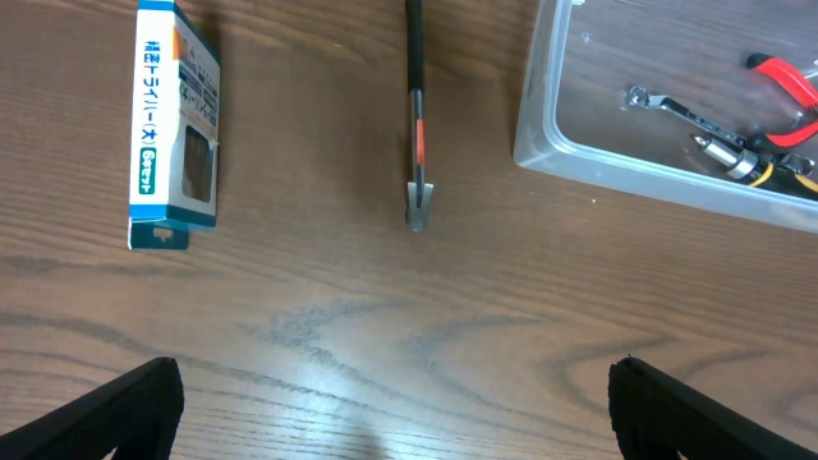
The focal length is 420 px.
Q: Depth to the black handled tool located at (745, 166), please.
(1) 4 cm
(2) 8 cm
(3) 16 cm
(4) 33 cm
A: (4) 33 cm
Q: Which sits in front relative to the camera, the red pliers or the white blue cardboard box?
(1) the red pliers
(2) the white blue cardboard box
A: (2) the white blue cardboard box
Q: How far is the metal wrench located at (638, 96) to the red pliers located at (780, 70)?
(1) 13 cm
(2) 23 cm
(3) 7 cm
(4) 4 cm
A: (1) 13 cm
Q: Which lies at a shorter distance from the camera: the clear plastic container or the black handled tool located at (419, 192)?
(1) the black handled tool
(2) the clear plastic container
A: (1) the black handled tool
